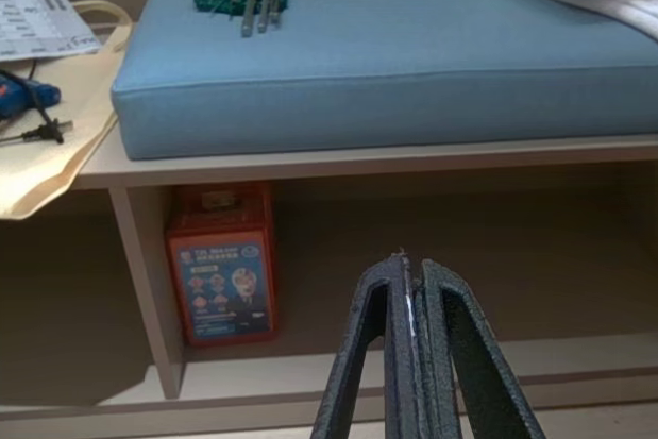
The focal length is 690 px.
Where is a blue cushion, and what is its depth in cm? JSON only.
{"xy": [417, 56], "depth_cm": 71.7}
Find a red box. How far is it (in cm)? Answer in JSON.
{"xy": [218, 234], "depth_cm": 91.3}
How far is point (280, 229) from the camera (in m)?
1.232
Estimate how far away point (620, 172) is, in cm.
125.4
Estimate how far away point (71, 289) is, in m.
1.113
